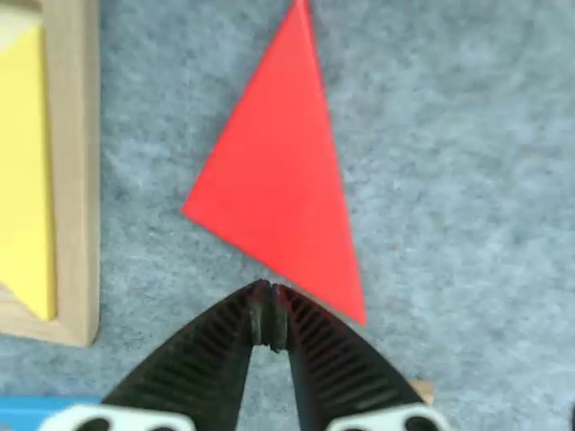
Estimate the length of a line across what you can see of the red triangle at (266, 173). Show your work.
Real size ≈ 4.2 cm
Opposite edges: (193, 187), (336, 160)
Size in pixels = √((336 − 193)² + (187 − 160)²) = 146 px
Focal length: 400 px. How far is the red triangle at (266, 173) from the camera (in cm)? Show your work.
Depth = focal length × real size ÷ size in pixels = 400 × 4.2 ÷ 146 = 11.5 cm
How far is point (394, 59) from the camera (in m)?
0.109
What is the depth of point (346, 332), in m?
0.100
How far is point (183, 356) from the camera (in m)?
0.091
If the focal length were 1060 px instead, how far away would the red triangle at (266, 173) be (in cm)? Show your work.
Depth = focal length × real size ÷ size in pixels = 1060 × 4.2 ÷ 146 = 30.5 cm
